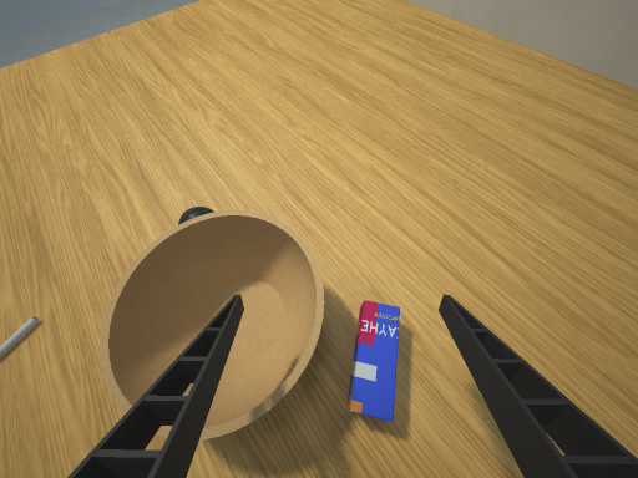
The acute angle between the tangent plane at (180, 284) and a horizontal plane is 61 degrees.
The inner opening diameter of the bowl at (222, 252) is 0.133 m.
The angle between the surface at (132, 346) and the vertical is 12 degrees.
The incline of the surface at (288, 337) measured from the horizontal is 49 degrees.
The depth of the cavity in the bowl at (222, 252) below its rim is 0.066 m.
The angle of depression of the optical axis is 63 degrees.
